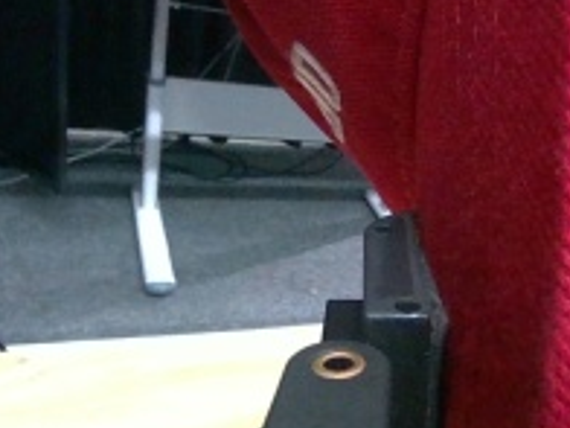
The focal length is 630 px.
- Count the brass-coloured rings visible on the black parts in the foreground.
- One
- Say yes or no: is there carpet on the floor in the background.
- Yes
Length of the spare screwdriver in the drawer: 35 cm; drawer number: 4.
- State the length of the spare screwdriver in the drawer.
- The spare screwdriver in the drawer is 35 cm long.
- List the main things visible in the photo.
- Red fabric, black gripper parts, metal table leg, cables, carpet, pale wooden surface
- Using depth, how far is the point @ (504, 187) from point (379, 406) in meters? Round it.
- As the crow flies, the point @ (504, 187) to point (379, 406) is 0.03 m.
